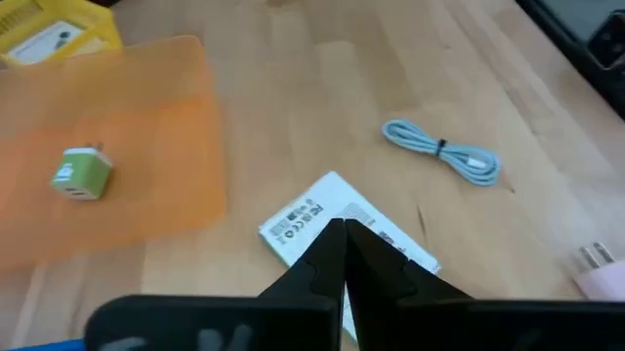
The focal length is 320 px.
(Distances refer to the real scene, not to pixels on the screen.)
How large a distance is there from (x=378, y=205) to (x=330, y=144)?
0.258 ft

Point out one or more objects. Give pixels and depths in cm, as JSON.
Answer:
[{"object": "packet", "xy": [333, 199], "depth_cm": 26.6}]

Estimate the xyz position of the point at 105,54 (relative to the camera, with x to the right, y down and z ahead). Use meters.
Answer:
(-0.206, -0.123, 0.308)

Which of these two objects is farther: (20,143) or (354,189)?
(20,143)

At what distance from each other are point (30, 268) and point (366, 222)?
286 mm

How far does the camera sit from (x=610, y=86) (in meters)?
0.319

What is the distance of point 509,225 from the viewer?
0.257 m

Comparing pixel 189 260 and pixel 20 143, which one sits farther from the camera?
pixel 20 143

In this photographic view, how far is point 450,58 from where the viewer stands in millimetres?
367

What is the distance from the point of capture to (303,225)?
0.256 m

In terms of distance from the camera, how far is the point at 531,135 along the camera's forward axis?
302mm

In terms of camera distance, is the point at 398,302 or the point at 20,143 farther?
the point at 20,143

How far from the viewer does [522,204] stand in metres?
0.266

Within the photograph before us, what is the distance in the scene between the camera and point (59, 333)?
0.238m

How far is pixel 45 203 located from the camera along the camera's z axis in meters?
0.300

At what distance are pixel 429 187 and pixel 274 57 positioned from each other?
0.244 meters

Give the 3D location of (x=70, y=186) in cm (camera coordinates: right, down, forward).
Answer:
(-21.5, 0.7, 27.5)

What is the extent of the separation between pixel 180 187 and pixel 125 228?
0.190 feet
